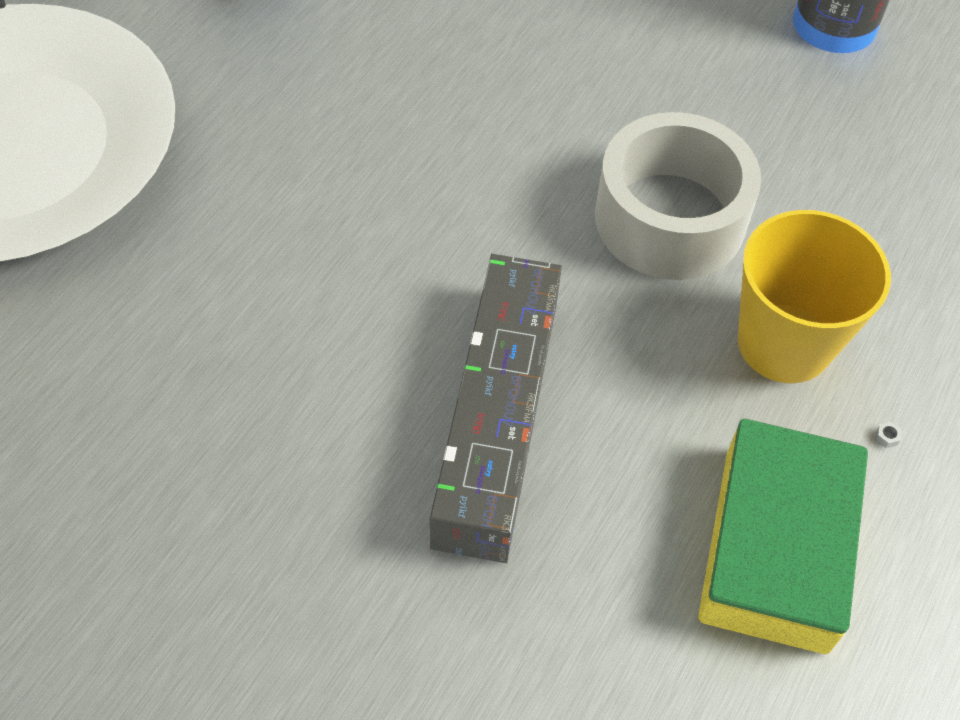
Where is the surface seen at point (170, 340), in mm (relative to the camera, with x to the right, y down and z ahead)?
(-189, -12, 760)

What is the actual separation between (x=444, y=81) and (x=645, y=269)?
211 mm

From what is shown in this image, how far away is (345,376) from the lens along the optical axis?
29.51 inches

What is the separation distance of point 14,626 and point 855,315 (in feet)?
1.65

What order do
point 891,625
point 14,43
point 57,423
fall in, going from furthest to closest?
point 14,43
point 57,423
point 891,625

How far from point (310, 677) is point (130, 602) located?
0.11 m

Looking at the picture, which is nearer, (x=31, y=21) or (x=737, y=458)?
(x=737, y=458)

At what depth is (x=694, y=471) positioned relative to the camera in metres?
0.72

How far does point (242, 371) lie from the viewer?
29.51 inches

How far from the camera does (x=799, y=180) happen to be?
0.84 metres

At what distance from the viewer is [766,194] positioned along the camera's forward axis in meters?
0.83

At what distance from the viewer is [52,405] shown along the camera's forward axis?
0.73m

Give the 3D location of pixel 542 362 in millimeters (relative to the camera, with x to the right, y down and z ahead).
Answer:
(36, 1, 710)

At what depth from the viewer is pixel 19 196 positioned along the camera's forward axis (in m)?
0.81

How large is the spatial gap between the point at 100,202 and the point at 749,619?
473 mm

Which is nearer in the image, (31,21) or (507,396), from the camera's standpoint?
(507,396)

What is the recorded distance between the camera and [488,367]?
2.319 ft
